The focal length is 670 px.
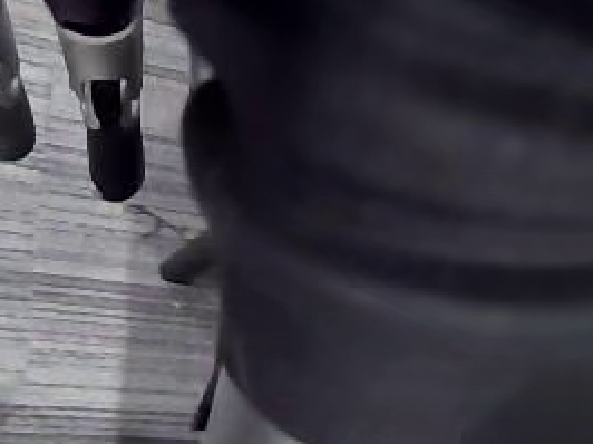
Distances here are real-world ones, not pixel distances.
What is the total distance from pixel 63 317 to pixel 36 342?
3.1cm

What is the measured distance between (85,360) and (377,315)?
0.545m

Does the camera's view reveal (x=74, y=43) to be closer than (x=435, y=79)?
No

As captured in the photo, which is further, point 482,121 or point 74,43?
point 74,43

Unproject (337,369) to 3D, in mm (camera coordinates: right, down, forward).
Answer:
(5, 18, 82)

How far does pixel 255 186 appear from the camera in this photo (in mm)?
75

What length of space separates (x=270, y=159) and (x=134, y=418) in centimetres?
56.3

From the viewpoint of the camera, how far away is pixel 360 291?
74mm

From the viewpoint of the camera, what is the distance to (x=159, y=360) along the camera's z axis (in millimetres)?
606

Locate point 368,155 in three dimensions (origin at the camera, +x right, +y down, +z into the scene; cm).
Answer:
(0.7, -0.6, 6.5)

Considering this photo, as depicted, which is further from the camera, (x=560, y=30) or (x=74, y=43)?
(x=74, y=43)

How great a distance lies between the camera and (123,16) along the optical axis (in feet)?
0.440

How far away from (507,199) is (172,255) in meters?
0.576

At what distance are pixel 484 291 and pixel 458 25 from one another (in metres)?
0.028

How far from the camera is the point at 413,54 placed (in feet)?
0.193

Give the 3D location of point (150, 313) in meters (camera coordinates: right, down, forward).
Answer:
(-0.133, 0.086, 0.608)

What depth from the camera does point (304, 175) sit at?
0.231ft

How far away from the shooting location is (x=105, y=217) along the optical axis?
60.2 cm

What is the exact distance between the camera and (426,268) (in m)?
0.071

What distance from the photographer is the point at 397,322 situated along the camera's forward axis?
0.075 meters

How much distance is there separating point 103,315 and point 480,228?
55.7cm
